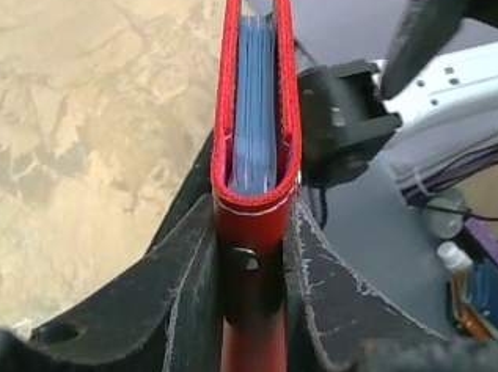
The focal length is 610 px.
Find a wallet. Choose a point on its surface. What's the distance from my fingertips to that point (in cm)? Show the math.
Where the fingertips would meet: at (252, 208), depth: about 14.8 cm
Wallet: at (256, 126), depth: about 12.3 cm
Ahead = object depth - fingertip depth = 12.3 - 14.8 = -2.5 cm
Right of the fingertips: about 0.2 cm
Down from the fingertips: about -2.1 cm
Total distance = sqrt(ahead^2 + right^2 + down^2) = sqrt((-2.5)^2 + 0.2^2 + (-2.1)^2) = 3.3 cm
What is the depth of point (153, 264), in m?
0.10
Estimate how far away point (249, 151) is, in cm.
11.8
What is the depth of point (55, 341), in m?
0.07
